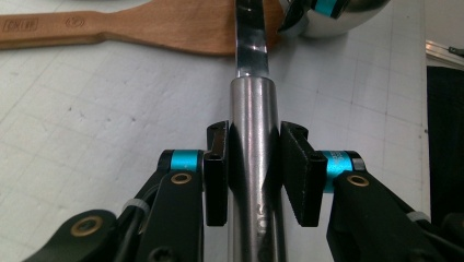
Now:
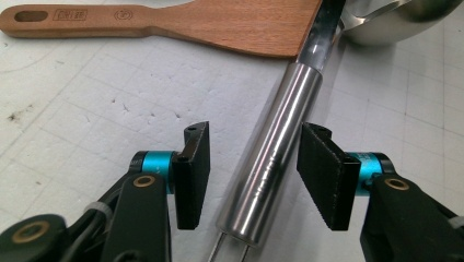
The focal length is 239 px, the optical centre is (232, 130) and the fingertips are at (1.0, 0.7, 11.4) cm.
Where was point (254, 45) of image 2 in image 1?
[205, 44]
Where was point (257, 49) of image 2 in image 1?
[209, 49]
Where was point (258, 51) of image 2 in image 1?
[210, 51]
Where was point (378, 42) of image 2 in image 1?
[326, 34]
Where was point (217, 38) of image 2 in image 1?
[169, 40]
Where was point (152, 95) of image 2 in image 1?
[108, 101]
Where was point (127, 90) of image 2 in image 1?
[83, 97]
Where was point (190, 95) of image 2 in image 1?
[145, 98]
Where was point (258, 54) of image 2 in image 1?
[210, 53]
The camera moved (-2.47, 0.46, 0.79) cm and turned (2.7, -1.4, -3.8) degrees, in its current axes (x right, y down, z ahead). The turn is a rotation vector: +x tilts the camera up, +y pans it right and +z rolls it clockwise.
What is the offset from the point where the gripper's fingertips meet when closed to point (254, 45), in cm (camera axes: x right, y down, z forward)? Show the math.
Match in image 1: (205, 44)
Lens distortion: small
With the camera's turn undone = (205, 44) rotated by (-2.7, 1.4, 3.8) degrees = (217, 55)
Parallax in x = 217 - 254 = -37 px
Pixels from centre = 217 - 232 = -15 px
Depth = (focal length * move right - pixels from centre * move ahead) / parallax = (239 * (-2.47) - (-15) * 0.79) / (-37) = (-590.33 - (-11.85)) / (-37) = -578.48 / (-37) = 15.6 cm
Right of the camera = (x - centre x) * depth / focal length = (254 - 232) * 15.6 / 239 = 1.4 cm
Down from the camera = (y - centre y) * depth / focal length = (45 - 130) * 15.6 / 239 = -5.5 cm
From the fingertips = (right, down, depth) - fingertips = (1.4, -5.5, 15.6) - (1.0, 0.7, 11.4) = (0.4, -6.2, 4.2) cm
Would closing now pinch that exact spot? no
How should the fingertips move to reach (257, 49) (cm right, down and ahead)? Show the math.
Match in image 1: (209, 49)
Lens distortion: small
With the camera's turn undone = (209, 49) rotated by (-2.7, 1.4, 3.8) degrees = (220, 60)
Parallax in x = 220 - 257 = -37 px
Pixels from centre = 220 - 232 = -12 px
Depth = (focal length * move right - pixels from centre * move ahead) / parallax = (239 * (-2.47) - (-12) * 0.79) / (-37) = (-590.33 - (-9.48)) / (-37) = -580.85 / (-37) = 15.7 cm
Right of the camera = (x - centre x) * depth / focal length = (257 - 232) * 15.7 / 239 = 1.6 cm
Down from the camera = (y - centre y) * depth / focal length = (49 - 130) * 15.7 / 239 = -5.3 cm
From the fingertips = (right, down, depth) - fingertips = (1.6, -5.3, 15.7) - (1.0, 0.7, 11.4) = (0.6, -6.0, 4.3) cm
Would closing now pinch that exact spot? no
